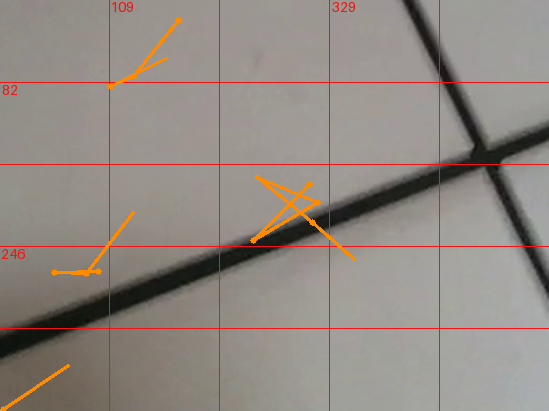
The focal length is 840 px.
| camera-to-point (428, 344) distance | 14.7 cm |
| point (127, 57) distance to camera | 14.4 cm |
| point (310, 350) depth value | 14.0 cm |
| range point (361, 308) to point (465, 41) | 5.9 cm |
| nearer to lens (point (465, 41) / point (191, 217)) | Point (191, 217) |
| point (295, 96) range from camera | 15.2 cm |
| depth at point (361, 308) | 14.5 cm |
